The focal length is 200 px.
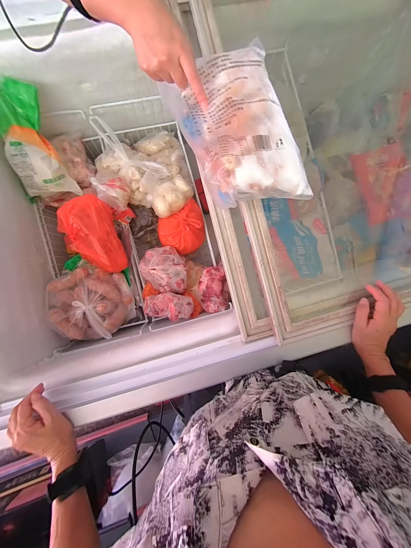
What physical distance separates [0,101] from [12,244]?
0.362 meters

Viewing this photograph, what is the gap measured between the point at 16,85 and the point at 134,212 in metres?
0.401

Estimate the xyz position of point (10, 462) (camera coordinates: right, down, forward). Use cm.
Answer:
(-108.3, 104.5, 109.7)

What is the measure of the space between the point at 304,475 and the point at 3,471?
166.2 centimetres

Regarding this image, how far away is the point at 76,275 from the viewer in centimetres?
62.3

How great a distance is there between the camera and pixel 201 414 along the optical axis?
33.4 cm

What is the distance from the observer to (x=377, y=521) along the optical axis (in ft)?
0.388

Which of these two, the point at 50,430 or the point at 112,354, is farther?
the point at 112,354

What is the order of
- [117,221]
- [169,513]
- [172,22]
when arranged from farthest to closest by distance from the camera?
[117,221], [172,22], [169,513]

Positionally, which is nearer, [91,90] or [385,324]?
[385,324]

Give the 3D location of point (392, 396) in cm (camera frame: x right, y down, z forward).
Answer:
(33.1, 21.7, 35.0)

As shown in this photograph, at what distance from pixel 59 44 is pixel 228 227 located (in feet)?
1.825

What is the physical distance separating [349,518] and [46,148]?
884 millimetres

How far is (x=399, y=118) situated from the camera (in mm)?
827

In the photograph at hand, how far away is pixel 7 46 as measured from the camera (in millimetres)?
419

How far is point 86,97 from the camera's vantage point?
1.922ft

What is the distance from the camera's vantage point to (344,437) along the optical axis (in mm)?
189

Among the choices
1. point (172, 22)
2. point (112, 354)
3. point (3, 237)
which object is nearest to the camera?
point (172, 22)

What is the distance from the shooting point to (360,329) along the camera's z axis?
40.9cm

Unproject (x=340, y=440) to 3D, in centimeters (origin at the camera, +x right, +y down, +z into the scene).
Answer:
(12.7, 15.7, 18.7)

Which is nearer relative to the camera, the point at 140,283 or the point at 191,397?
the point at 191,397

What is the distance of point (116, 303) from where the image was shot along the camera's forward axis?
0.666 meters

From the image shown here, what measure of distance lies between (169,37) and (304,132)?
1.467ft
